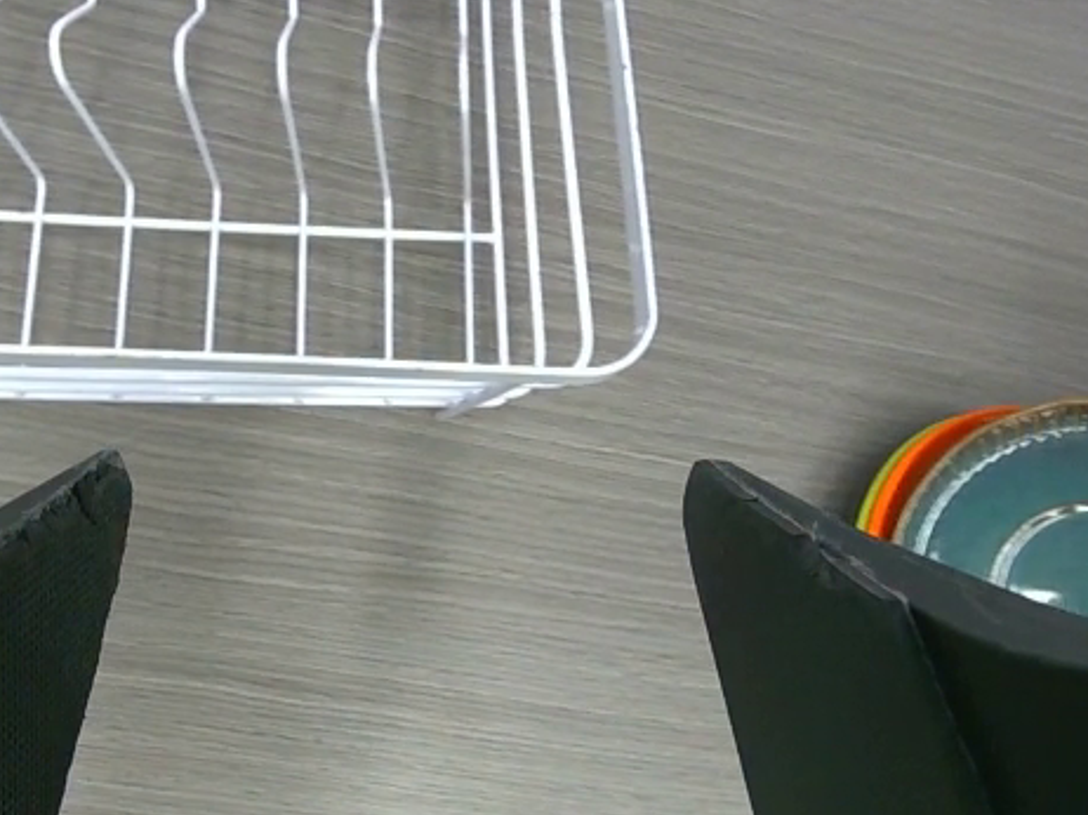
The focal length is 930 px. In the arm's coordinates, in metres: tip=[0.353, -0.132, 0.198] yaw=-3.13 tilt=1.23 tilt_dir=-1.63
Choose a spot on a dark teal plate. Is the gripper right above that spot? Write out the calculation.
Dark teal plate: at (1060, 507)
Where the gripper would land: (322, 603)
Error right in the image ≈ 0.274 m
Error up in the image ≈ 0.035 m
Image right, in the arm's axes = (cos(yaw), sin(yaw)) = (cos(-3.13), sin(-3.13)) = (-1.000, -0.012)
Image up, in the arm's axes = (-sin(yaw), cos(yaw)) = (0.012, -1.000)
Move = error right * image right + error up * image up = 0.274 * (-1.000, -0.012) + 0.035 * (0.012, -1.000) = (-0.274, -0.038) m
Target = tip + move = (0.353, -0.132) + (-0.274, -0.038) = (0.079, -0.170) m
Length of the move = sqrt((-0.274)^2 + (-0.038)^2) = 0.277 m
Lined up (within 0.02 m)? 0.277 >= 0.02, so no
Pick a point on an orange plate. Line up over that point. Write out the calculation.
Orange plate: at (924, 448)
Where the gripper would land: (322, 603)
Error right in the image ≈ 0.223 m
Error up in the image ≈ 0.056 m
Image right, in the arm's axes = (cos(yaw), sin(yaw)) = (cos(-3.13), sin(-3.13)) = (-1.000, -0.012)
Image up, in the arm's axes = (-sin(yaw), cos(yaw)) = (0.012, -1.000)
Move = error right * image right + error up * image up = 0.223 * (-1.000, -0.012) + 0.056 * (0.012, -1.000) = (-0.222, -0.059) m
Target = tip + move = (0.353, -0.132) + (-0.222, -0.059) = (0.131, -0.191) m
Length of the move = sqrt((-0.222)^2 + (-0.059)^2) = 0.230 m
Lined up to begin with (within 0.02 m)? 0.230 >= 0.02, so no
